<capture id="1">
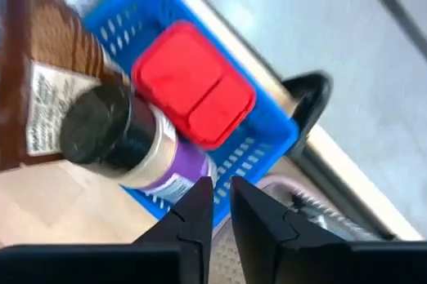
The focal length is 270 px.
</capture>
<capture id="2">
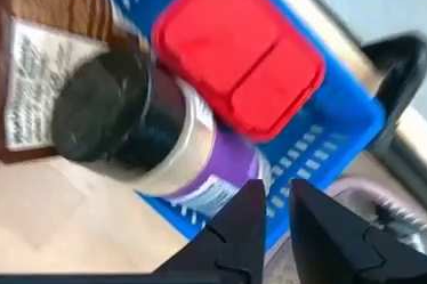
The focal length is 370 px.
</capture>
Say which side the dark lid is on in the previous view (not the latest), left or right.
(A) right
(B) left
(B)
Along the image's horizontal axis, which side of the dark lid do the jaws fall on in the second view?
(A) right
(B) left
(A)
